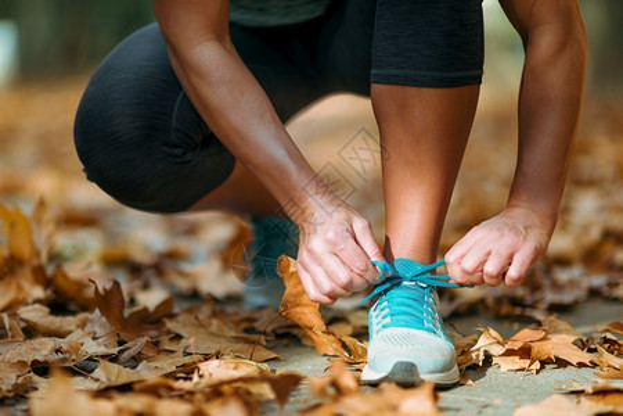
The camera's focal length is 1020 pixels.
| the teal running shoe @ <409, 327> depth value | 1.05 meters. |
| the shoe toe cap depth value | 1.01 meters. |
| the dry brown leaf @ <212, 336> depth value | 1.21 meters. |
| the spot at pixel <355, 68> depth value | 1.38 meters. |
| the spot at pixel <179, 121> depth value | 1.29 meters. |
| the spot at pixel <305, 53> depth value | 1.44 meters. |
